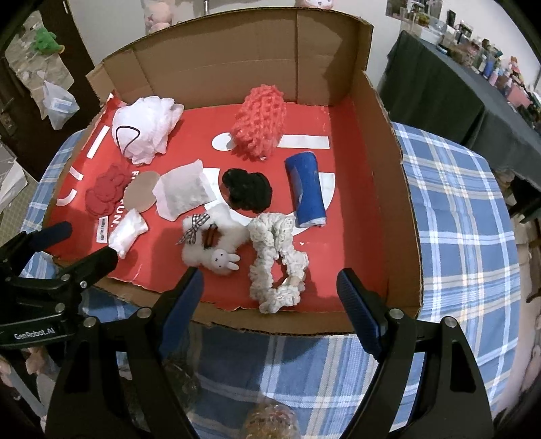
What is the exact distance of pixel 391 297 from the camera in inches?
4.32

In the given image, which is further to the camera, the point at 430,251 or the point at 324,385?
the point at 430,251

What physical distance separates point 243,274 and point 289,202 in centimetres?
7.7

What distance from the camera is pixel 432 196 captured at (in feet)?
0.609

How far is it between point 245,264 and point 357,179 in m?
0.126

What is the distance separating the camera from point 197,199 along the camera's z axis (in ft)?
0.619

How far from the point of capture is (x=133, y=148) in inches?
7.74

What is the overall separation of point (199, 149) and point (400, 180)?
0.209 meters

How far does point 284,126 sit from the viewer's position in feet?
0.776

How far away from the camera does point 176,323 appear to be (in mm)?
71

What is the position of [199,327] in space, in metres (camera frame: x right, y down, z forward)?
(-0.057, 0.092, 0.147)

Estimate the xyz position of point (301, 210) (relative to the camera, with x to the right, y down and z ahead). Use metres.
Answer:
(0.028, -0.004, 0.175)

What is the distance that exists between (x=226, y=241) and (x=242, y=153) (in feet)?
0.345

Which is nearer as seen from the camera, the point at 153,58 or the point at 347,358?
the point at 347,358

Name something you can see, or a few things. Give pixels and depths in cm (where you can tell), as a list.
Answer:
- blue plaid tablecloth [453, 216]
- blue roll [306, 191]: 17.8 cm
- white bunny plush [211, 245]: 16.6 cm
- cream scrunchie [274, 263]: 16.7 cm
- black scrunchie [247, 189]: 16.7 cm

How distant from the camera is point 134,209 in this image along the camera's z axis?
0.573 ft

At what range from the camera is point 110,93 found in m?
0.201

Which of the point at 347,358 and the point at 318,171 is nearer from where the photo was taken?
the point at 347,358
